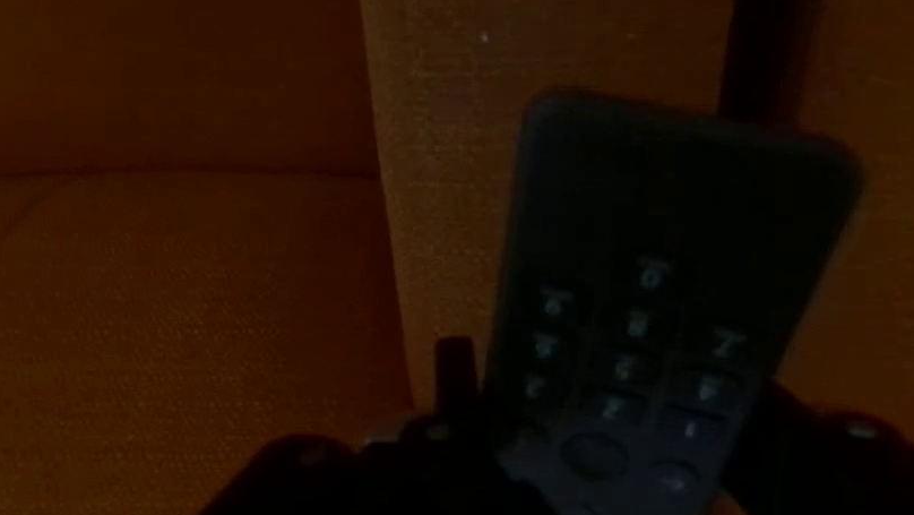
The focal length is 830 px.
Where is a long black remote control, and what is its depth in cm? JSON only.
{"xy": [680, 212], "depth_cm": 11.8}
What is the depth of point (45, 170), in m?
0.434
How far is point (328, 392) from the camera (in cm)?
32.8
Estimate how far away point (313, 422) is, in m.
0.319
